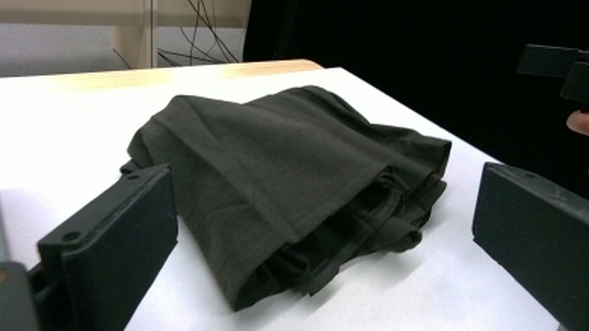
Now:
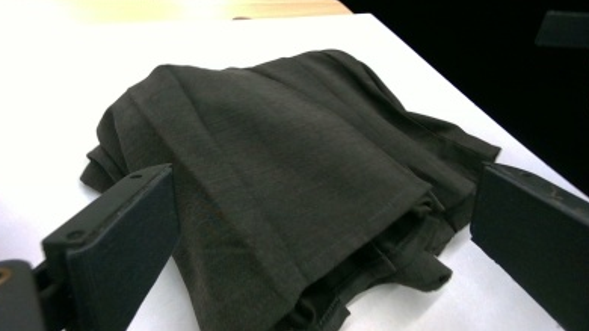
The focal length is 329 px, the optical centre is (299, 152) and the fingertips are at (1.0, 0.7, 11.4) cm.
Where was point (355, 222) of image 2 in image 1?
[333, 192]
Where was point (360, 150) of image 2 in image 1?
[331, 142]
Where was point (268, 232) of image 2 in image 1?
[265, 201]
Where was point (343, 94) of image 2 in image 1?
[318, 114]
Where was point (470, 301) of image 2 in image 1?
[448, 267]
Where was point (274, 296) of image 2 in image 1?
[271, 234]
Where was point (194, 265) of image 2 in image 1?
[209, 228]
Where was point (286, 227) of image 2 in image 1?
[278, 199]
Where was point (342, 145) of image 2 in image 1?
[316, 139]
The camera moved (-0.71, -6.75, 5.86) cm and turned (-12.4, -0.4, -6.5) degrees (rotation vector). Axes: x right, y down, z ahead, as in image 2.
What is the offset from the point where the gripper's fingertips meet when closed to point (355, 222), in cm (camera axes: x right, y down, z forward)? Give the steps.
In image 1: (333, 192)
Lens distortion: small
Corrected for the turn = (333, 192) rotated by (12.4, 0.4, 6.5) degrees = (334, 124)
Parallax in y = 124 − 222 = -98 px
Pixels from centre = 124 − 152 = -28 px
Depth = (focal length × move down − pixels from centre × move ahead) ÷ parallax = (329 × (-6.75) − (-28) × 5.86) ÷ (-98) = (-2220.75 − (-164.08)) ÷ (-98) = -2056.67 ÷ (-98) = 21.0 cm
Right of the camera = (x − centre x) × depth ÷ focal length = (355 − 299) × 21.0 ÷ 329 = 3.6 cm
Down from the camera = (y − centre y) × depth ÷ focal length = (222 − 152) × 21.0 ÷ 329 = 4.5 cm
From the fingertips = (right, down, depth) − fingertips = (3.6, 4.5, 21.0) − (1.0, 0.7, 11.4) = (2.6, 3.8, 9.6) cm
Would closing now pinch that exact spot? no
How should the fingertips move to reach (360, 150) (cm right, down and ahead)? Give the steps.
In image 1: (331, 142)
Lens distortion: small
Corrected for the turn = (331, 142) rotated by (12.4, 0.4, 6.5) degrees = (339, 73)
Parallax in y = 73 − 150 = -77 px
Pixels from centre = 73 − 152 = -79 px
Depth = (focal length × move down − pixels from centre × move ahead) ÷ parallax = (329 × (-6.75) − (-79) × 5.86) ÷ (-77) = (-2220.75 − (-462.94)) ÷ (-77) = -1757.81 ÷ (-77) = 22.8 cm
Right of the camera = (x − centre x) × depth ÷ focal length = (360 − 299) × 22.8 ÷ 329 = 4.2 cm
Down from the camera = (y − centre y) × depth ÷ focal length = (150 − 152) × 22.8 ÷ 329 = -0.1 cm
From the fingertips = (right, down, depth) − fingertips = (4.2, -0.1, 22.8) − (1.0, 0.7, 11.4) = (3.2, -0.8, 11.4) cm
Would closing now pinch that exact spot? no
